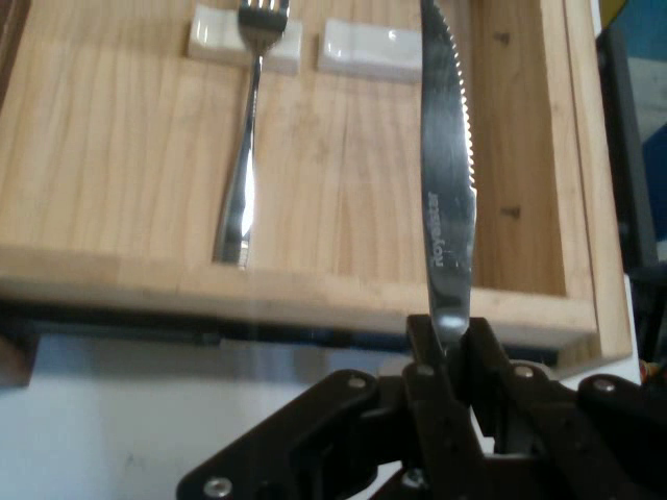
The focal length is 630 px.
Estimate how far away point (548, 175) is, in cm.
35.0
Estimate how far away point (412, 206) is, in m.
0.424
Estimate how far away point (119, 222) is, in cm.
38.5
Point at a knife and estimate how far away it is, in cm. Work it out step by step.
Pixel: (448, 182)
Endpoints: (421, 175), (472, 173)
Apparent span = √((472 - 421)² + (175 - 173)²) = 51 px
True span ≈ 1.4 cm
Distance from the camera = focal length × true span / apparent span = 630 × 1.4 / 51 = 17.3 cm
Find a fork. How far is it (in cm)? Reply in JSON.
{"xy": [263, 18], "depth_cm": 42.2}
